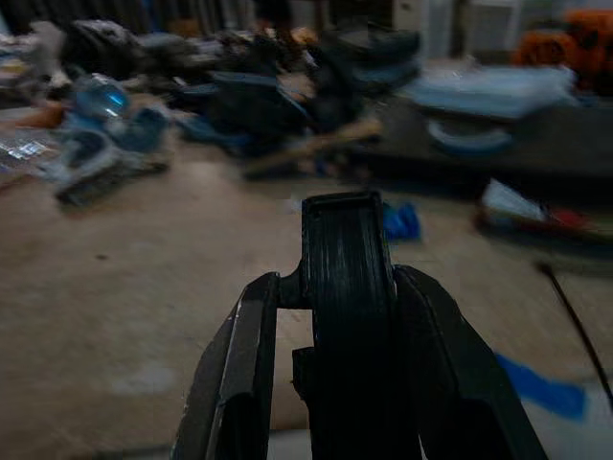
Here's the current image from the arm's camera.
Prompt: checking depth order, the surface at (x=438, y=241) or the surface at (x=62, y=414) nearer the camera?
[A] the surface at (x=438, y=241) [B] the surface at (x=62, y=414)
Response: [B] the surface at (x=62, y=414)

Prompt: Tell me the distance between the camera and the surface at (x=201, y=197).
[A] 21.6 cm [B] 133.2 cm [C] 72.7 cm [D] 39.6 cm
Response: [D] 39.6 cm

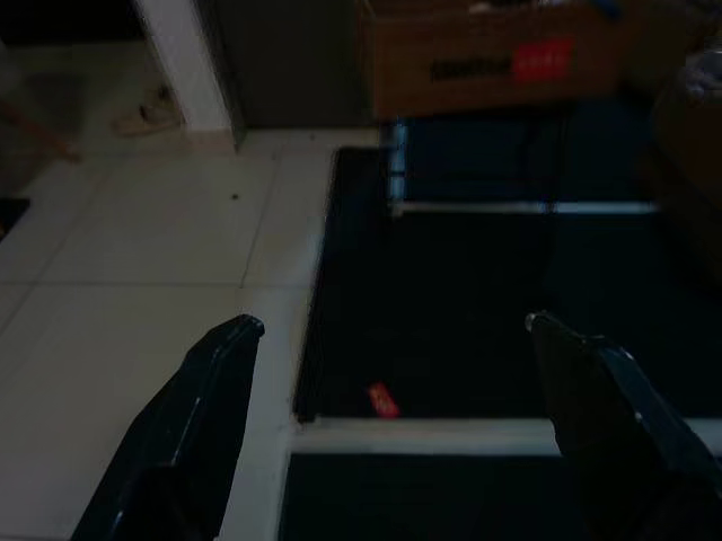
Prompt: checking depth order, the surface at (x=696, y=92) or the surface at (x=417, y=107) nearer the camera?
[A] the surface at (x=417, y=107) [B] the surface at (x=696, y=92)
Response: [A] the surface at (x=417, y=107)

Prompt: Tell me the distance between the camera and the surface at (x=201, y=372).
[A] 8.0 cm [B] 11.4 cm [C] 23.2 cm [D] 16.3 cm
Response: [A] 8.0 cm

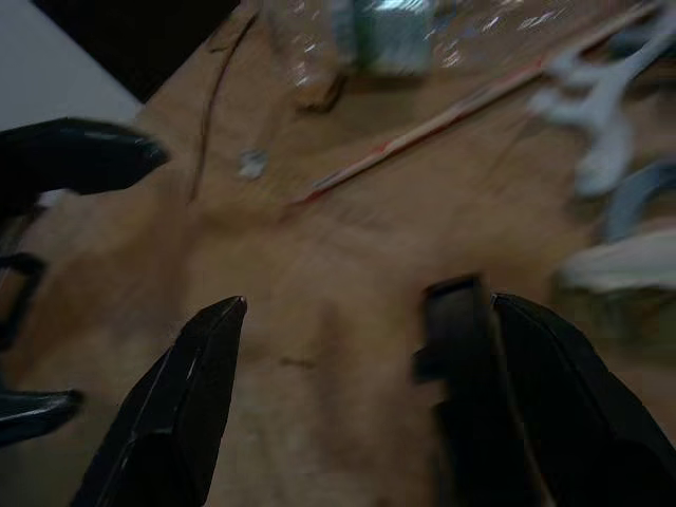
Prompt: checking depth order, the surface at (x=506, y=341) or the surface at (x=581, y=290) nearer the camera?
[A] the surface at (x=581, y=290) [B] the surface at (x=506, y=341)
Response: [B] the surface at (x=506, y=341)

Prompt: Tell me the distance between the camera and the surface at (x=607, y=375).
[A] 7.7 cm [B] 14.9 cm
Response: [A] 7.7 cm

